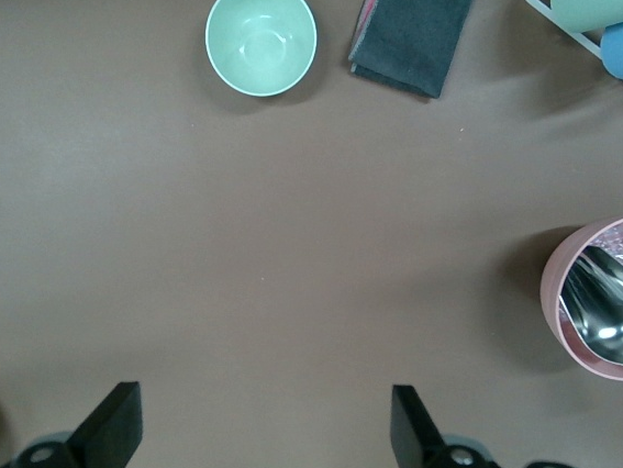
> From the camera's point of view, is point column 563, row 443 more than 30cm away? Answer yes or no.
yes
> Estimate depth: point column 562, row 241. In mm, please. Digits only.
566
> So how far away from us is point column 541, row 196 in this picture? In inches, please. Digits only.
22
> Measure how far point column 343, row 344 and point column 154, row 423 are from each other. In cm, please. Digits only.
29
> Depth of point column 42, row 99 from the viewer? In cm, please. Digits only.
51
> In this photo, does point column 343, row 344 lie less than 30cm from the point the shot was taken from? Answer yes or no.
no
